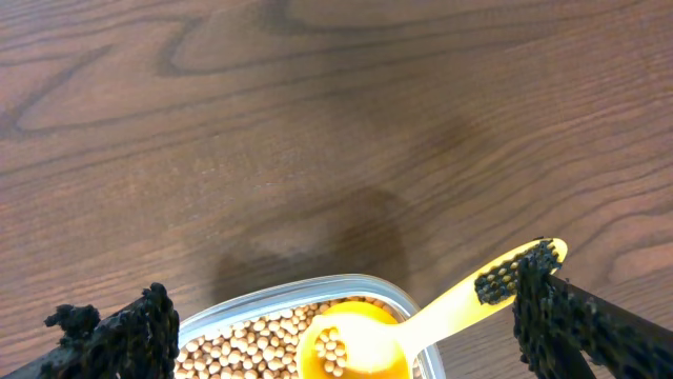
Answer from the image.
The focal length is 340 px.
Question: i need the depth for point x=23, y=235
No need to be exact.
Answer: Maybe 26 cm.

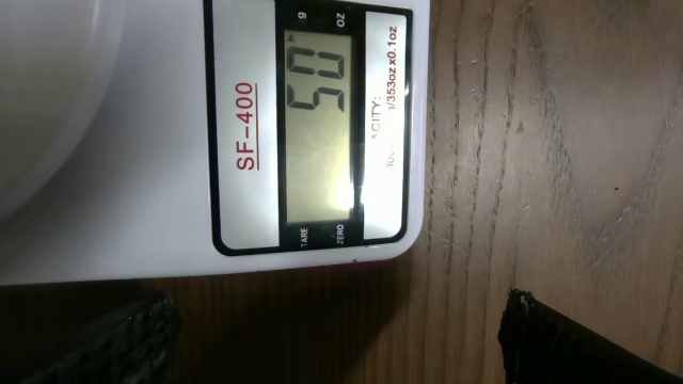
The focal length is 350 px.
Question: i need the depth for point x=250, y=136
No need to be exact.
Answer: Maybe 9 cm.

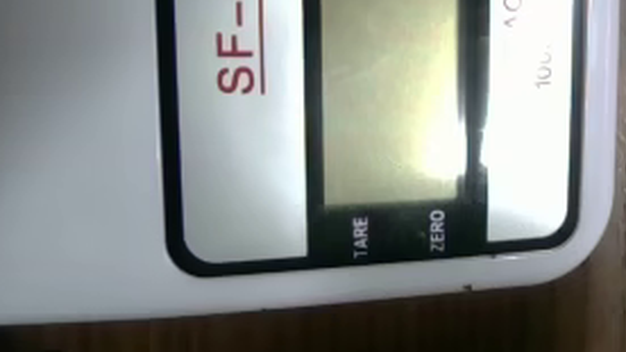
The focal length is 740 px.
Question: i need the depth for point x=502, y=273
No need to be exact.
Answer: Maybe 10 cm.

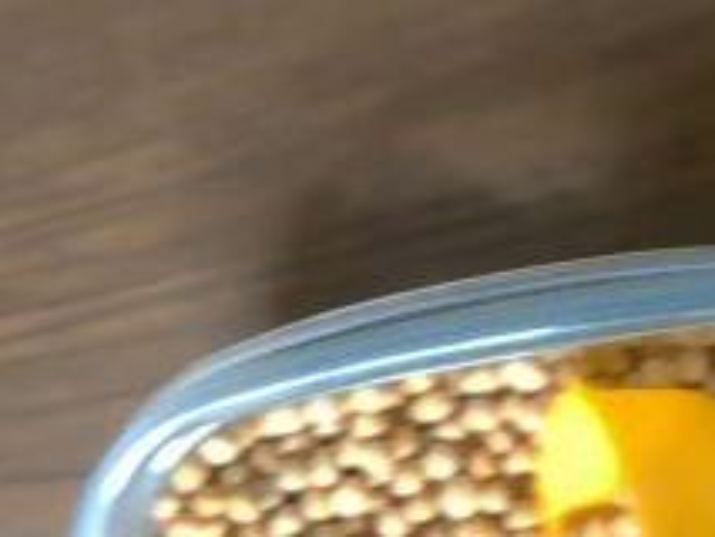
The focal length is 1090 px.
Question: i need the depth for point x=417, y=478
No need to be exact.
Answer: Maybe 20 cm.

